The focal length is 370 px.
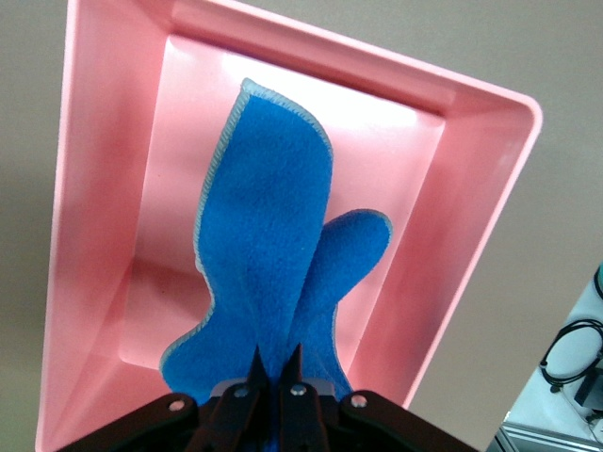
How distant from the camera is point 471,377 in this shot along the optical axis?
366 millimetres

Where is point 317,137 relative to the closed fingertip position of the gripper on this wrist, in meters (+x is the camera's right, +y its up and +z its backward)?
(0.017, 0.101, -0.004)

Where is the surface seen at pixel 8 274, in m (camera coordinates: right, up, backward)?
(-0.262, -0.042, -0.321)

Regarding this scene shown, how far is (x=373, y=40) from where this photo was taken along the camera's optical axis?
0.871 ft

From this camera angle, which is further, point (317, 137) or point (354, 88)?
point (354, 88)

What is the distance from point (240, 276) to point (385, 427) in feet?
0.255

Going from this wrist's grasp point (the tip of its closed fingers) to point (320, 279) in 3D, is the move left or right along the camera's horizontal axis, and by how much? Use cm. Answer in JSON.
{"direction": "right", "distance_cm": 1.8}

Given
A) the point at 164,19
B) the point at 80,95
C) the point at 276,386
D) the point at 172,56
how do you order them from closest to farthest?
the point at 276,386 < the point at 80,95 < the point at 164,19 < the point at 172,56

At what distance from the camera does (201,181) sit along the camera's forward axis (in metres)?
0.294

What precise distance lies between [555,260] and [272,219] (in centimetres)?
29.7

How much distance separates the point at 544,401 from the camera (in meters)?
1.201

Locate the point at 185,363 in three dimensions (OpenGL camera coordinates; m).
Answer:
(-0.061, -0.070, -0.185)

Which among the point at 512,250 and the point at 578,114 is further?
the point at 512,250

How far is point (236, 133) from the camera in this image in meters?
0.167

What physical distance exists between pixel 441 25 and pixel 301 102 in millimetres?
115

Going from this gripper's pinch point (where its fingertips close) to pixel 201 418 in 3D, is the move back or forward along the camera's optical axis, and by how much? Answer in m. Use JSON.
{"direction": "back", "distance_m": 0.054}

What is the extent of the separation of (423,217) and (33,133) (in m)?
0.313

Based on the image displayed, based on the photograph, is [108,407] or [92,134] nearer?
[92,134]

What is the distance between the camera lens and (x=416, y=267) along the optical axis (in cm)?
28.0

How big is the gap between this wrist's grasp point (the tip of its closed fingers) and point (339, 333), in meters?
0.193

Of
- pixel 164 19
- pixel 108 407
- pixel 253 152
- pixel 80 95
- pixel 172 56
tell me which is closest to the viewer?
pixel 253 152

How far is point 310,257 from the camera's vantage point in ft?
0.504

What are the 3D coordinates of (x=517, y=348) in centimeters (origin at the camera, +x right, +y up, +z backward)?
(21.0, -12.0, -35.5)

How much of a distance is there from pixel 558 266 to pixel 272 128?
305 mm

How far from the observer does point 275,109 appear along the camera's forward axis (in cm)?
16.6

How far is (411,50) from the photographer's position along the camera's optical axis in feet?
0.881

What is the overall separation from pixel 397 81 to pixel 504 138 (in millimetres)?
73
